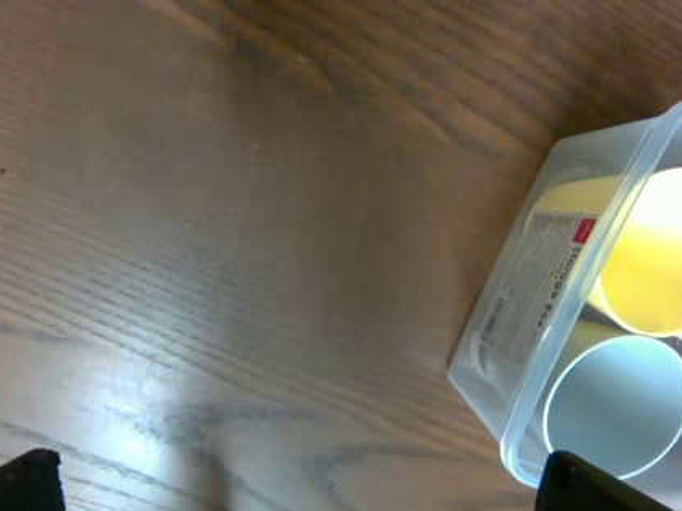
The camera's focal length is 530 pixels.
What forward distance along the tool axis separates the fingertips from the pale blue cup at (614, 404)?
Approximately 15.6 centimeters

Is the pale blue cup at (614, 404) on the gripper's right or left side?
Right

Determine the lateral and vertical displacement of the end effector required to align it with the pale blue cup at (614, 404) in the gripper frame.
17.4 centimeters to the right, 10.6 centimeters down

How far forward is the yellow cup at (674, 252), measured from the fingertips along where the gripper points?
Approximately 16.6 centimeters

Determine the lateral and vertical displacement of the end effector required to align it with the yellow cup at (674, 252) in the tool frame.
18.6 centimeters to the right, 2.1 centimeters down

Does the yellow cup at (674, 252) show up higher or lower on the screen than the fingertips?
Higher

